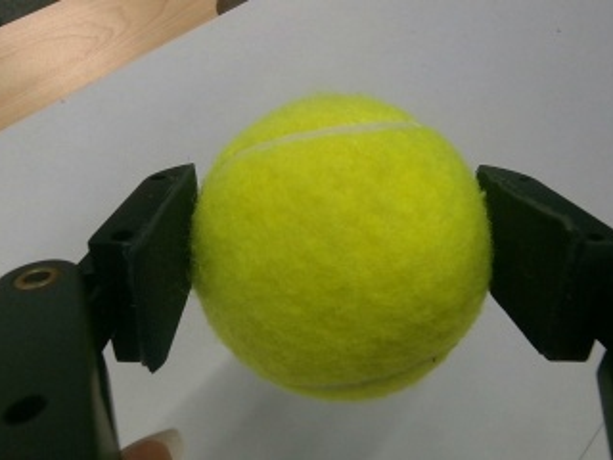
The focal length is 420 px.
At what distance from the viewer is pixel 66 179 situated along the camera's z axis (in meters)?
0.208

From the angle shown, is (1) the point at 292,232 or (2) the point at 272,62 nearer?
(1) the point at 292,232

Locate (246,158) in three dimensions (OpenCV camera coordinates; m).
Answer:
(-0.010, -0.012, 0.068)

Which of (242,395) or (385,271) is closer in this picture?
(385,271)

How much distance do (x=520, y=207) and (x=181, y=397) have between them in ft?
0.480

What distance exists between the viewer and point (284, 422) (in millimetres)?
169

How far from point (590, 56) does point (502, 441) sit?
254mm

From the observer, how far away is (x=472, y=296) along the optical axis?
69mm

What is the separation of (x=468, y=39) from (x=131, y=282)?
0.279 meters

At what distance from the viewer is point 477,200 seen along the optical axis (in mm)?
73

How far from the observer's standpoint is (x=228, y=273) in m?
0.067

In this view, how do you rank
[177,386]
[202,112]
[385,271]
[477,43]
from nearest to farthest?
[385,271] < [177,386] < [202,112] < [477,43]

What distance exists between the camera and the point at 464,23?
28.0cm

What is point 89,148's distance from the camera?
21.7cm

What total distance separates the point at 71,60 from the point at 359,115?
0.889ft

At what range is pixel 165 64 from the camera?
245mm

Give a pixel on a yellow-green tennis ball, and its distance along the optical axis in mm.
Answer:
(341, 246), 59 mm

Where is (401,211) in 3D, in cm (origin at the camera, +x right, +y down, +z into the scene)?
(1.4, -0.3, 6.1)
